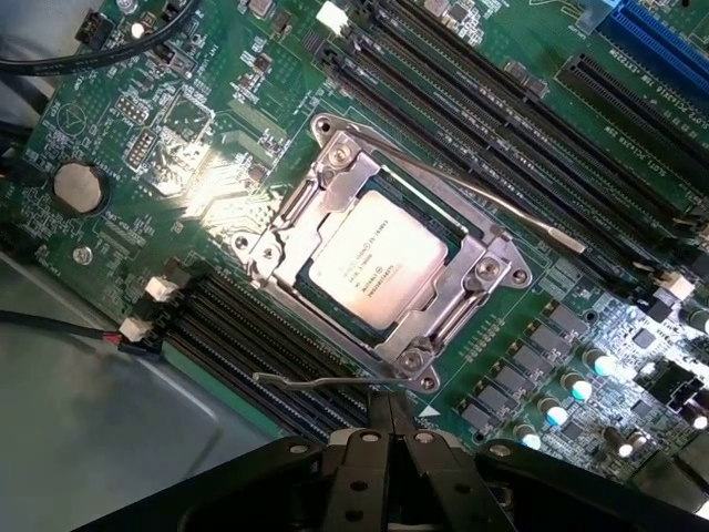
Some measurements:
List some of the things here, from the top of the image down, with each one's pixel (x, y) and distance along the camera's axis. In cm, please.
1. blue PCIe slot: [635, 30]; 14.0 cm
2. black cable: [71, 64]; 14.0 cm
3. black RAM slot: [474, 70]; 15.2 cm
4. black RAM slot: [585, 77]; 14.3 cm
5. black cable: [33, 96]; 18.9 cm
6. black RAM slot: [448, 120]; 15.7 cm
7. green motherboard: [203, 147]; 17.0 cm
8. black RAM slot: [597, 268]; 15.9 cm
9. cylindrical capacitor: [698, 319]; 16.0 cm
10. black cable: [37, 323]; 15.8 cm
11. cylindrical capacitor: [604, 365]; 16.1 cm
12. black RAM slot: [235, 377]; 18.0 cm
13. cylindrical capacitor: [572, 381]; 16.6 cm
14. cylindrical capacitor: [551, 408]; 16.6 cm
15. cylindrical capacitor: [525, 433]; 17.2 cm
16. cylindrical capacitor: [612, 436]; 17.1 cm
17. cylindrical capacitor: [637, 439]; 17.1 cm

